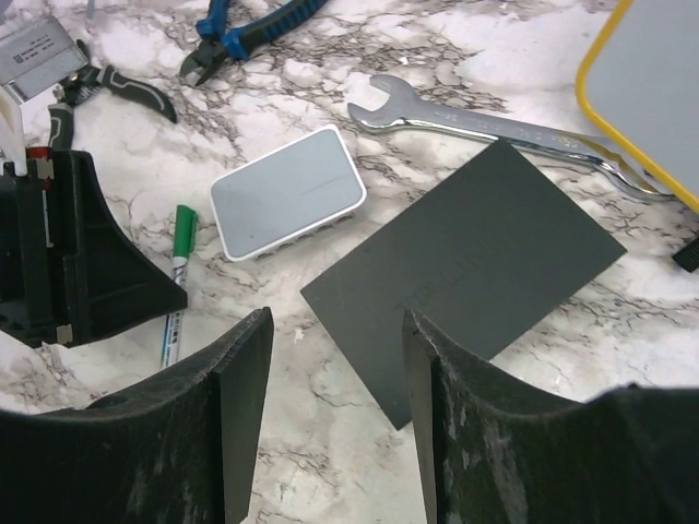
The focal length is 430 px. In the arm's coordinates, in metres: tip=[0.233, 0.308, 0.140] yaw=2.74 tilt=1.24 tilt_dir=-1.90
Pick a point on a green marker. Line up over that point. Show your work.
Green marker: at (186, 221)
Going straight down, the gripper lands at: (383, 361)
Error right in the picture ≈ -0.146 m
Error up in the picture ≈ 0.112 m
Picture right, in the arm's axes = (cos(yaw), sin(yaw)) = (cos(2.74), sin(2.74)) = (-0.920, 0.391)
Picture up, in the arm's axes = (-sin(yaw), cos(yaw)) = (-0.391, -0.920)
Move = error right × picture right + error up × picture up = -0.146 × (-0.920, 0.391) + 0.112 × (-0.391, -0.920) = (0.091, -0.160) m
Target = tip + move = (0.233, 0.308) + (0.091, -0.160) = (0.324, 0.148) m
Length of the move = √(0.091² + (-0.160)²) = 0.184 m
Lined up already (within 0.02 m)? 0.184 ≥ 0.02, so no
